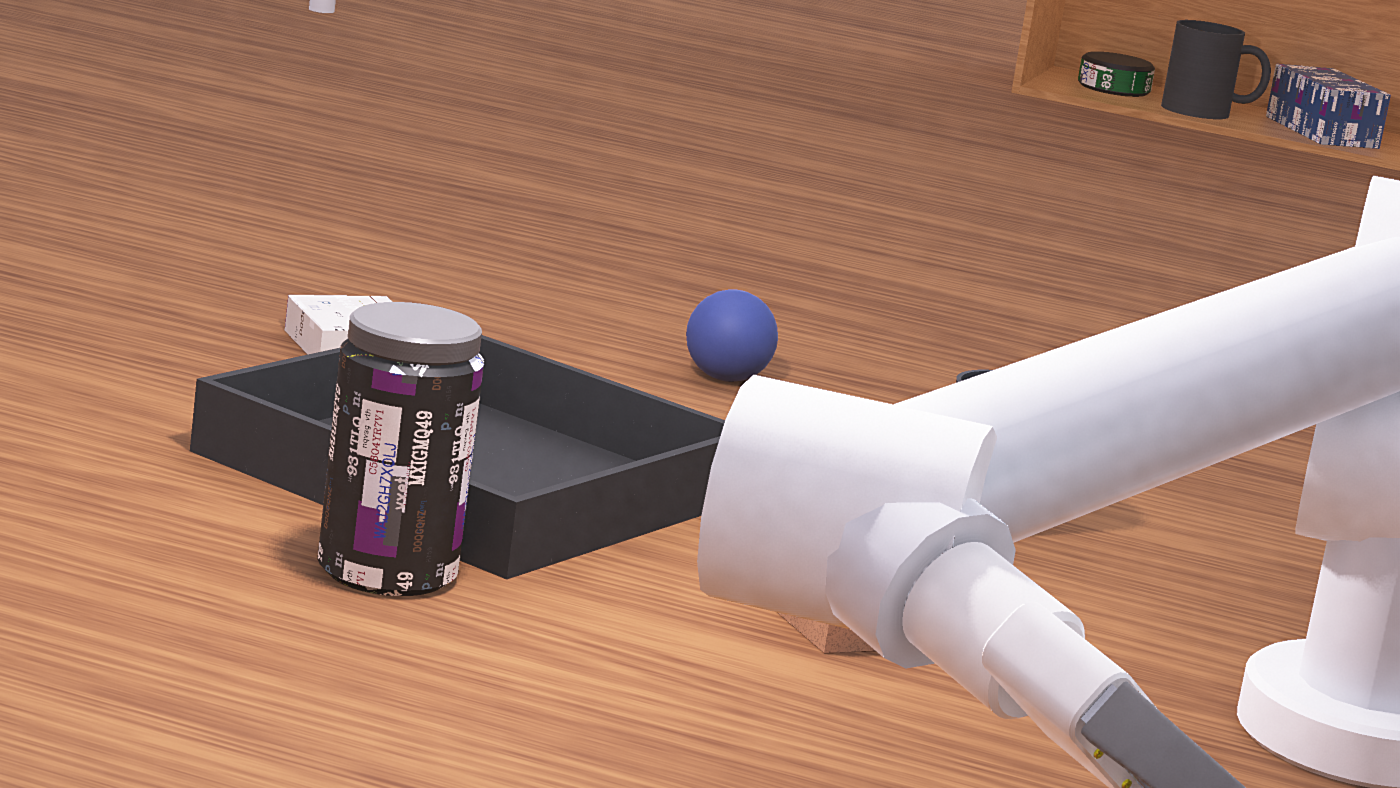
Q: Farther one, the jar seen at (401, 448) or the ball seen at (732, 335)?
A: ball
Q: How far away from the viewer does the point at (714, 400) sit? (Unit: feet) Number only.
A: 7.1
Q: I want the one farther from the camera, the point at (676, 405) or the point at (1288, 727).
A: point at (676, 405)
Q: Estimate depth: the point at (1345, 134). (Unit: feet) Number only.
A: 11.1
